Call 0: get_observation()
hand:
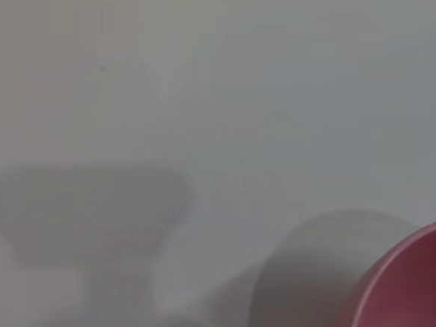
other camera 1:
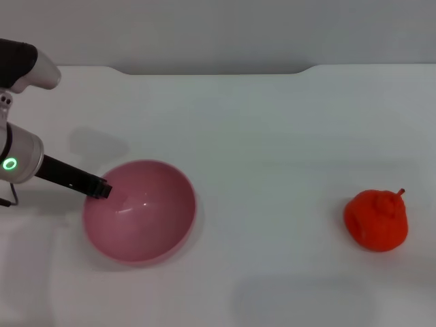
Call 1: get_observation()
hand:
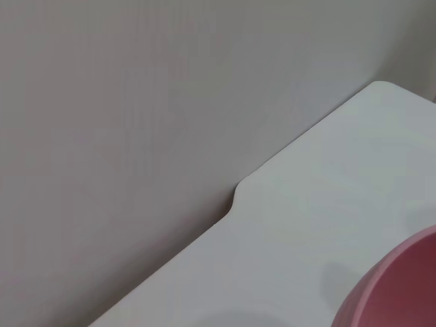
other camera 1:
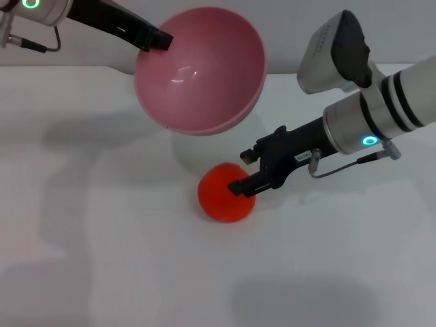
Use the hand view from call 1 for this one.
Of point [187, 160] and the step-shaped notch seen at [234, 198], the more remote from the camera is the step-shaped notch seen at [234, 198].
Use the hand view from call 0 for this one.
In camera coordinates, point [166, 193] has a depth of 247 mm.
